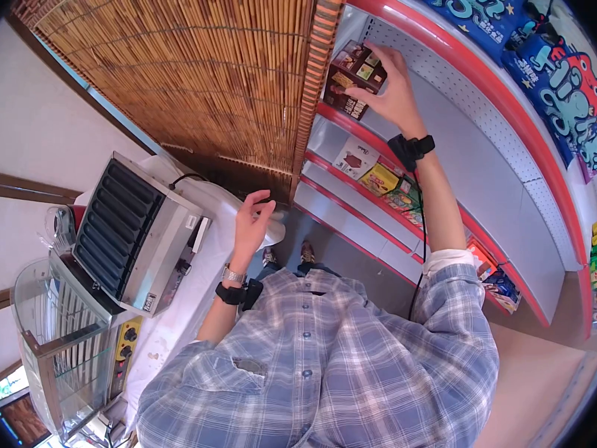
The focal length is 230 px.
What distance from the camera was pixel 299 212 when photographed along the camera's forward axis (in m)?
1.55

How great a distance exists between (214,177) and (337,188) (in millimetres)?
541

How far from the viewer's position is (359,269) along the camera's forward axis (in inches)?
66.06

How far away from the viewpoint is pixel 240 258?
41.9 centimetres

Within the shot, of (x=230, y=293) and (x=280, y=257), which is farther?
(x=280, y=257)

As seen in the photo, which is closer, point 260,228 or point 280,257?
point 260,228

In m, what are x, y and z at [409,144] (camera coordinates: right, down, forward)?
(0.186, -0.131, 0.333)

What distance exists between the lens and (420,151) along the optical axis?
12.44 inches

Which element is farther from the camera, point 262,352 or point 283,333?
point 283,333

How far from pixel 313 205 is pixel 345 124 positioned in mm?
1068

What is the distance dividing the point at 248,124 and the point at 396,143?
0.28m

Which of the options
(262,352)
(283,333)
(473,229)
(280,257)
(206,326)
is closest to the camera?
(262,352)

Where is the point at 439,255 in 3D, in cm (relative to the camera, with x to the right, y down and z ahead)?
(23.9, 5.5, 33.1)

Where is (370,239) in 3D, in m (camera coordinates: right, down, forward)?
(0.459, 0.100, 1.413)

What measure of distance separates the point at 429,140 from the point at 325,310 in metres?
0.34

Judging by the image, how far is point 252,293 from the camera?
17.86 inches

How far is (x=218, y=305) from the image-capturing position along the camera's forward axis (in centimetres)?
40.8

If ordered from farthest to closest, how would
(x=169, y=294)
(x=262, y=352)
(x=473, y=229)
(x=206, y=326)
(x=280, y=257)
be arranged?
(x=280, y=257) > (x=169, y=294) > (x=473, y=229) > (x=206, y=326) > (x=262, y=352)

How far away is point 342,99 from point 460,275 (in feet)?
1.21

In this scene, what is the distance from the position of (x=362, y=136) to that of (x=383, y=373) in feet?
1.46

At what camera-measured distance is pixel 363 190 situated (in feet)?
2.46

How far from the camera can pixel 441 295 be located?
0.27 meters

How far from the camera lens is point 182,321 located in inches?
24.03
